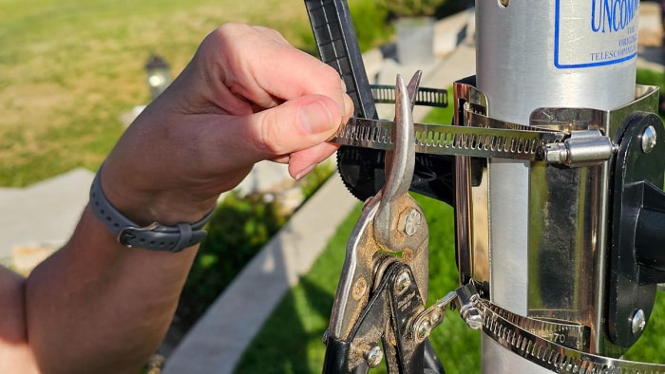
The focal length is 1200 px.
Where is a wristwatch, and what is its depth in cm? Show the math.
Location: (144, 233)
Edge pixels: (90, 205), (198, 243)
Apparent size = √((198 - 90)² + (243 - 205)²) = 114 px
Physical size ≈ 6.5 cm
Distance from the camera = focal length × physical size / apparent size = 1200 × 6.5 / 114 = 68.4 cm
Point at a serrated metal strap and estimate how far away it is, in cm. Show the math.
Location: (450, 139)
Edge pixels: (336, 133), (562, 140)
Apparent size = √((562 - 336)² + (140 - 133)²) = 226 px
Physical size ≈ 9.9 cm
Distance from the camera = focal length × physical size / apparent size = 1200 × 9.9 / 226 = 52.6 cm
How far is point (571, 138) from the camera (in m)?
0.521
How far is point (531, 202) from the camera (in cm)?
54.8
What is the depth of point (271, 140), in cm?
56.8
